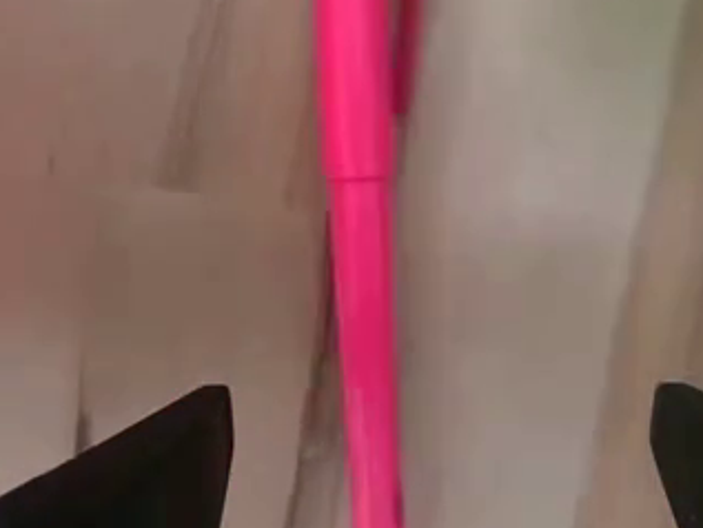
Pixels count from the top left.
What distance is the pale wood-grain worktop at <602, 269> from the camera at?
12.5 centimeters

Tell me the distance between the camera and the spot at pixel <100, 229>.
12.2 centimeters

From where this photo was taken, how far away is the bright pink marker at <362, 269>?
11.6 centimeters

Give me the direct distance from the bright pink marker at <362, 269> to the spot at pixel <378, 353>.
1.4 centimeters

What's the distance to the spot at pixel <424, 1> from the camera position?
11.8 centimeters

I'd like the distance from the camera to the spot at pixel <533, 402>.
12.9 centimeters

